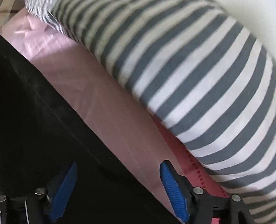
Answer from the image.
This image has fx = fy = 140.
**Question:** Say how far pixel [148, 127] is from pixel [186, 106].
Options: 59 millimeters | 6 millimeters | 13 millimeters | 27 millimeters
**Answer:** 59 millimeters

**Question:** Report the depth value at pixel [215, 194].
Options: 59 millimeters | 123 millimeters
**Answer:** 123 millimeters

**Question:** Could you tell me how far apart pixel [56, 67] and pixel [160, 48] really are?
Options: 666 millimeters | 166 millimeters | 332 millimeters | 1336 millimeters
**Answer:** 166 millimeters

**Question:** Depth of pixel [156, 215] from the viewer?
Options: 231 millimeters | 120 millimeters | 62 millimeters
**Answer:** 120 millimeters

